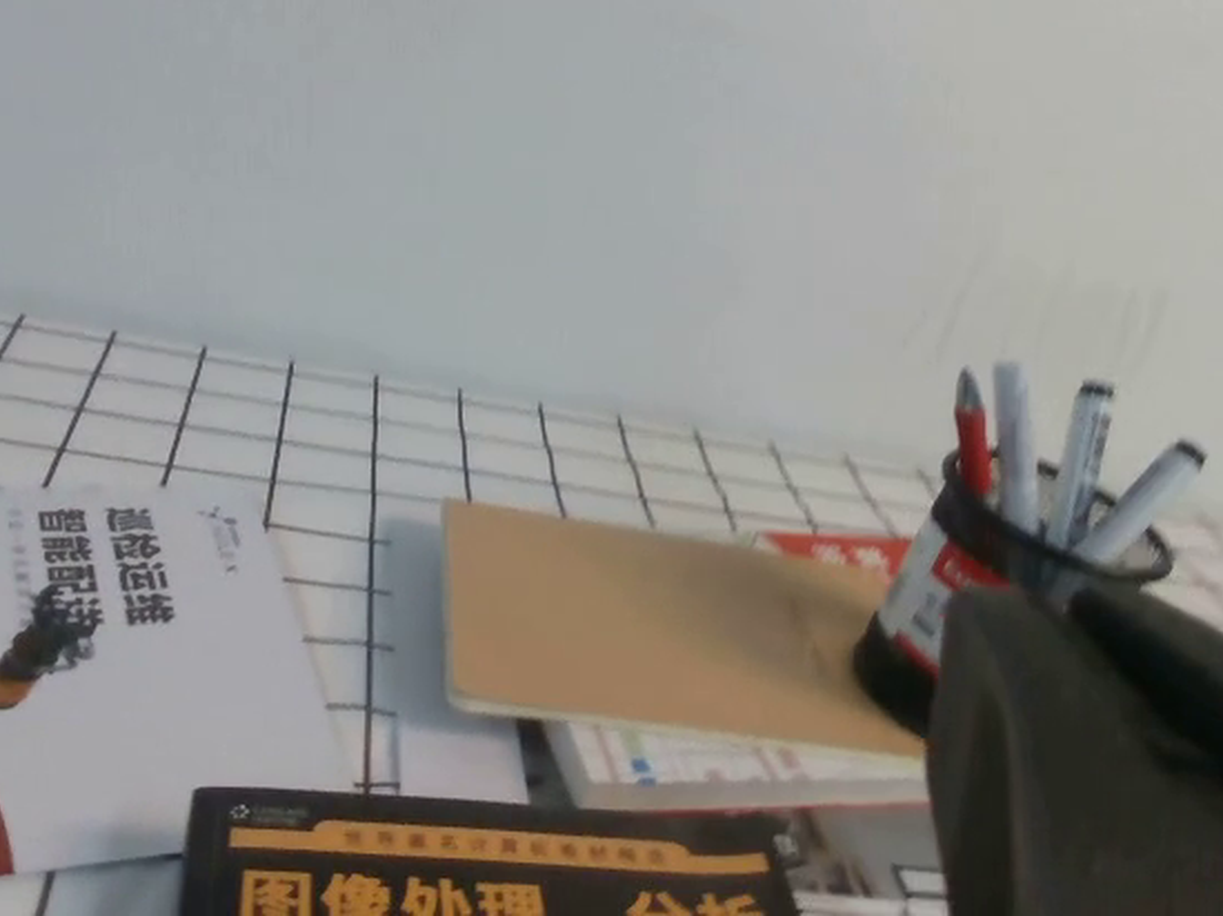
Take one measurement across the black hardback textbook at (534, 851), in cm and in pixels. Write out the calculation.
Actual span: about 18.7 cm
Endpoints: (187, 851), (774, 851)
Span in the image = 774 - 187 = 587 px
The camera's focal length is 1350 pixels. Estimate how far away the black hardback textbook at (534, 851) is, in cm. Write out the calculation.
Depth = focal length * actual span / span in the image = 1350 * 18.7 / 587 = 43.0 cm
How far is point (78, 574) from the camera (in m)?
0.550
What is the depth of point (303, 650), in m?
0.544
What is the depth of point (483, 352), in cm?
77.4
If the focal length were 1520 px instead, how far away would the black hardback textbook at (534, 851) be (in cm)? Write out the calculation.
Depth = focal length * actual span / span in the image = 1520 * 18.7 / 587 = 48.4 cm
